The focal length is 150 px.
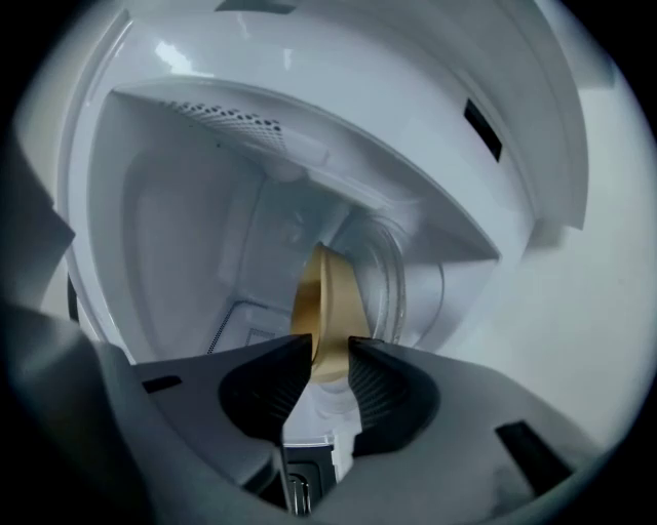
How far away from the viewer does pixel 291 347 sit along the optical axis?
0.078 meters

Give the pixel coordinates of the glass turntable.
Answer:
[399, 287]

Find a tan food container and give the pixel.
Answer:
(325, 304)

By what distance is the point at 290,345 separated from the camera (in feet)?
0.257
